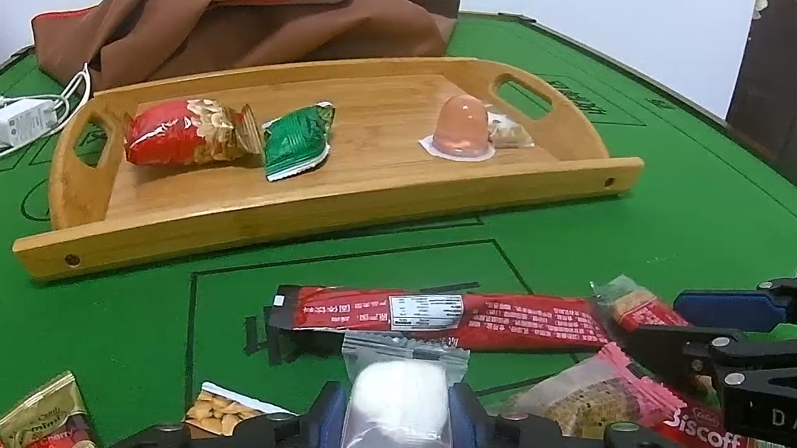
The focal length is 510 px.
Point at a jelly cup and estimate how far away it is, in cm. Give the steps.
Position in the image: (461, 131)
Endpoints: (433, 130), (488, 124)
Apparent size = √((488 − 433)² + (130 − 124)²) = 55 px
Actual size ≈ 3.7 cm
Distance = focal length × actual size ÷ apparent size = 510 × 3.7 ÷ 55 = 34.3 cm
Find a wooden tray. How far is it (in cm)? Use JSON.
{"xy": [336, 198], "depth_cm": 24.7}
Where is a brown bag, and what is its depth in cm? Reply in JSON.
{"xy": [269, 9], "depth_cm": 41.0}
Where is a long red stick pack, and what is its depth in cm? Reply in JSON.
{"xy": [438, 313], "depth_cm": 19.5}
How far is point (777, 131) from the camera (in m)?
1.534
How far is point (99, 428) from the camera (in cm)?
15.8
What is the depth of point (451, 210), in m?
0.282
